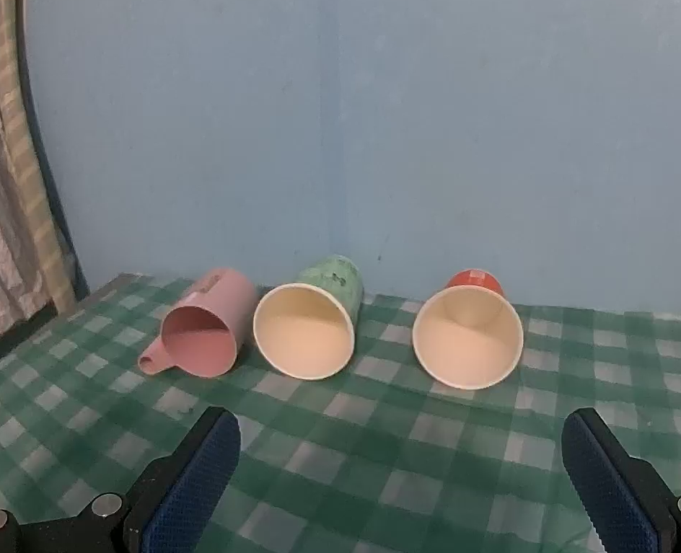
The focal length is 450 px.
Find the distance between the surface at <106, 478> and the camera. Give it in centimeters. 27.5
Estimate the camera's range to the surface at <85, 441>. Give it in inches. 12.2
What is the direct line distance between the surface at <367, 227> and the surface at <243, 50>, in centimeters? 24.7
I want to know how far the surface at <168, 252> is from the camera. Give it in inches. 23.7
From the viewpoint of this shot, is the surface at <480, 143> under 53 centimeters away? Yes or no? yes
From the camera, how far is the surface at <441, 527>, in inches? 9.0
